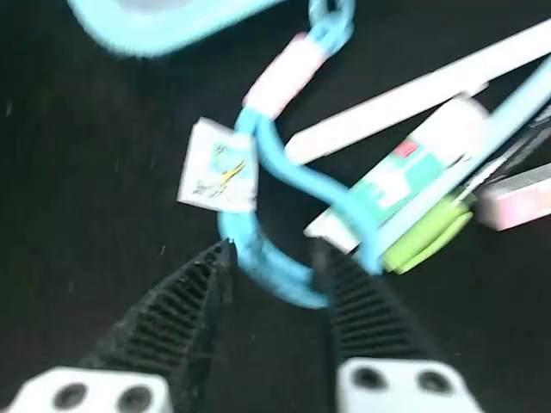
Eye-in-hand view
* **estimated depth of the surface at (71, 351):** 0.177 metres
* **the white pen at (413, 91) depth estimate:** 0.162 metres
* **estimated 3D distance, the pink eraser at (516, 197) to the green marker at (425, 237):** 0.042 metres
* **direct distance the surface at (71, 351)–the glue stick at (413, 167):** 0.172 metres
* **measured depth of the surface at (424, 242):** 0.169 metres
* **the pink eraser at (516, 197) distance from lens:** 0.168 metres
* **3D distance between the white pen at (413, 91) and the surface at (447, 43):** 0.025 metres
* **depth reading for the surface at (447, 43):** 0.164 metres
